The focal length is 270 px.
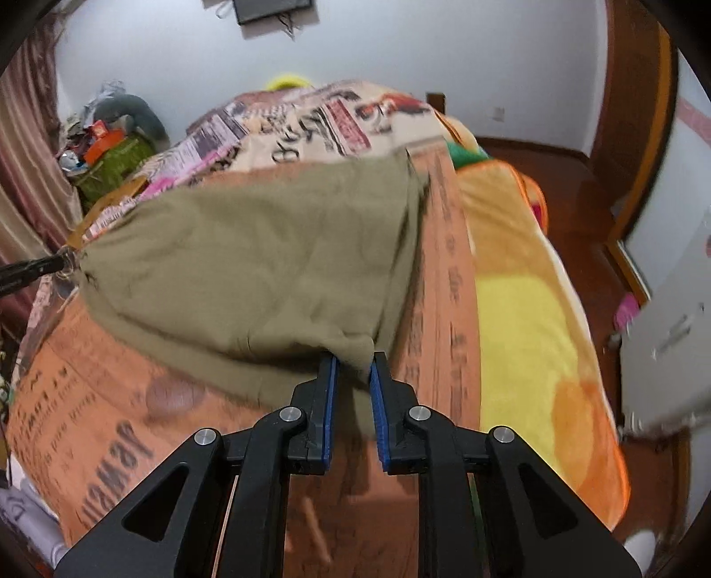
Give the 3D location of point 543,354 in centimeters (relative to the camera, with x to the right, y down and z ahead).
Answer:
(16.1, 4.8, 17.9)

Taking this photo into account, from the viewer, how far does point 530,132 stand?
4.349 feet

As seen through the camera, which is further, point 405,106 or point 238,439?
point 405,106

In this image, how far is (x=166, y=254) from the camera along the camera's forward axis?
8.02 inches

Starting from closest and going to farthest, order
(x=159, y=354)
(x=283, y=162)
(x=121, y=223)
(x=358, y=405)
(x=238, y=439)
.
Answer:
1. (x=238, y=439)
2. (x=358, y=405)
3. (x=159, y=354)
4. (x=121, y=223)
5. (x=283, y=162)

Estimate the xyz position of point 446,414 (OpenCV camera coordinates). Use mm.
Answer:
(59, 70, 143)

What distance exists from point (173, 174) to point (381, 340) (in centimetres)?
70.7

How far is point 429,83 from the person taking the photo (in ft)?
3.858

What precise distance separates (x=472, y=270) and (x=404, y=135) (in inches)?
11.18

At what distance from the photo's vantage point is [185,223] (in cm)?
22.7

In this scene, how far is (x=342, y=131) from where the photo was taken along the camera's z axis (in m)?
0.478

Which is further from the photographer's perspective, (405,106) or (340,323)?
(405,106)

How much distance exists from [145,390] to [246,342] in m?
0.076

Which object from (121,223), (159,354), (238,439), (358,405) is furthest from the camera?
(121,223)

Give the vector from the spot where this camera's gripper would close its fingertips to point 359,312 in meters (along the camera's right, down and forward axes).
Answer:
(0.006, -0.026, 0.034)

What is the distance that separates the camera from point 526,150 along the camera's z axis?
142.4 centimetres

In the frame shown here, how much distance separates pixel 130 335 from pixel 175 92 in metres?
1.827

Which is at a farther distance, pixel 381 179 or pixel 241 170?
pixel 241 170

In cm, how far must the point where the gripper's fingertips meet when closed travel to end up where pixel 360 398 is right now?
1.5

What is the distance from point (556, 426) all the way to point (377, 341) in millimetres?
160

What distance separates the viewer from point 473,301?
7.85 inches

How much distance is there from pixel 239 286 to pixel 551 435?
25.4 cm

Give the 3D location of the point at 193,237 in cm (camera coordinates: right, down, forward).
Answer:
(-13.9, -5.3, 21.8)

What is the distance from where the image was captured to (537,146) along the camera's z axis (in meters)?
1.386

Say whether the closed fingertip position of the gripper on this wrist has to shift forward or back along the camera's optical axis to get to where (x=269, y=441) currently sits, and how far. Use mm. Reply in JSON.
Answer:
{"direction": "back", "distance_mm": 64}

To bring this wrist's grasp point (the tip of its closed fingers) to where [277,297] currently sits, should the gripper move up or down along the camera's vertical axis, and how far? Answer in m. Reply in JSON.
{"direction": "up", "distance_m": 0.035}

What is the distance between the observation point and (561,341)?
0.181 metres
